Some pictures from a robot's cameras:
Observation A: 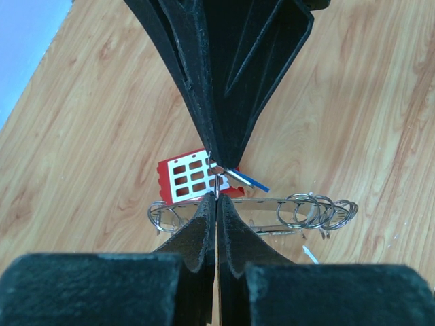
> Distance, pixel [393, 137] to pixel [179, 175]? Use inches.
10 inches.
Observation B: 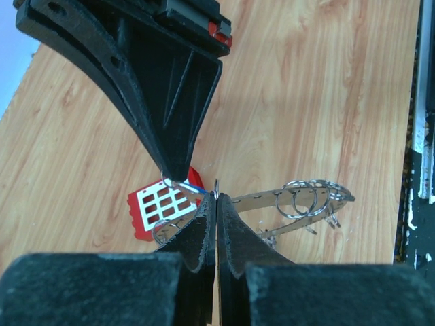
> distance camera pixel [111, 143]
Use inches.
19 inches.
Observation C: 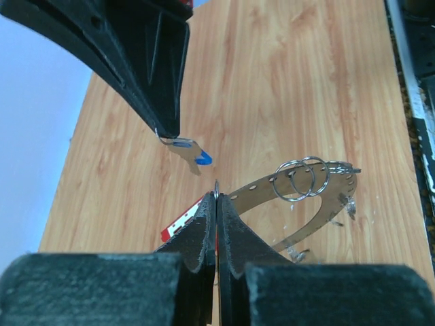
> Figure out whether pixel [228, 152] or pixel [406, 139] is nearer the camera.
Pixel [406, 139].
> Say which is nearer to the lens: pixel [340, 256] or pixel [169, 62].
Pixel [169, 62].
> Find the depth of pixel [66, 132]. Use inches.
30 inches.
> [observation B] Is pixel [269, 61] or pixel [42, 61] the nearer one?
Pixel [269, 61].
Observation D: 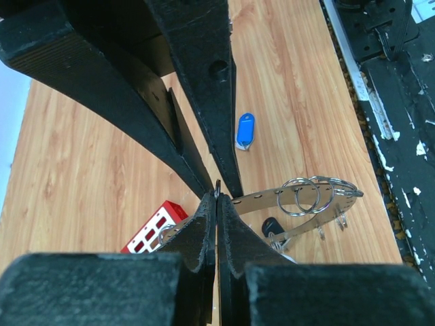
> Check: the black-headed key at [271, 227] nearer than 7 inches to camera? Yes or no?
No.
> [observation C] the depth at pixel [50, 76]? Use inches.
29 inches.
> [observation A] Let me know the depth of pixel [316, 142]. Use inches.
14 inches.
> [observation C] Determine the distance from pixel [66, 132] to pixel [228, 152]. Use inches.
20 inches.
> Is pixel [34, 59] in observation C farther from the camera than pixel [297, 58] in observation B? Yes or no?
Yes.
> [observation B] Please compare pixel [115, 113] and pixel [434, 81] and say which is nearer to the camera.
Pixel [434, 81].
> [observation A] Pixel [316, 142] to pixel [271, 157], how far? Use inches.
2 inches.
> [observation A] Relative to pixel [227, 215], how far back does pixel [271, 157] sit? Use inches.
10 inches.
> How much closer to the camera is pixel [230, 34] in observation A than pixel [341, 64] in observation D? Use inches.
10 inches.
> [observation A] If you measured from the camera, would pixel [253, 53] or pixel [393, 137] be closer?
Pixel [253, 53].
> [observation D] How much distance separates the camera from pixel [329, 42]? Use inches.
15 inches.
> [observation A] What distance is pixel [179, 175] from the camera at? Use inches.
14 inches.
